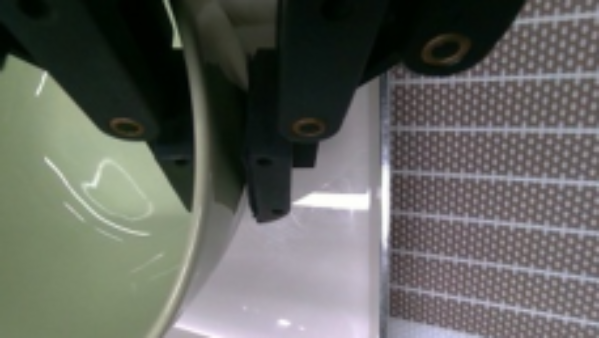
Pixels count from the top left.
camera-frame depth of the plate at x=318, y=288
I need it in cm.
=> approximately 13.7 centimetres
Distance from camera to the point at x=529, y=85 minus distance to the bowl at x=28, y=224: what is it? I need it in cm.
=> approximately -2.9 centimetres
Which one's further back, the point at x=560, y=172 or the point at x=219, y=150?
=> the point at x=560, y=172
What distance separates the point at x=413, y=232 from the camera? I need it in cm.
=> approximately 12.2 centimetres
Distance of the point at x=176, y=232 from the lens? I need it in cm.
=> approximately 14.5 centimetres
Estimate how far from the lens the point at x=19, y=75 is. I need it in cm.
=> approximately 13.2 centimetres
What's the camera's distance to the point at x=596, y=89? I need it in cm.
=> approximately 9.6 centimetres
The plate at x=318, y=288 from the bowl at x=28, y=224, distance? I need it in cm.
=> approximately 10.3 centimetres
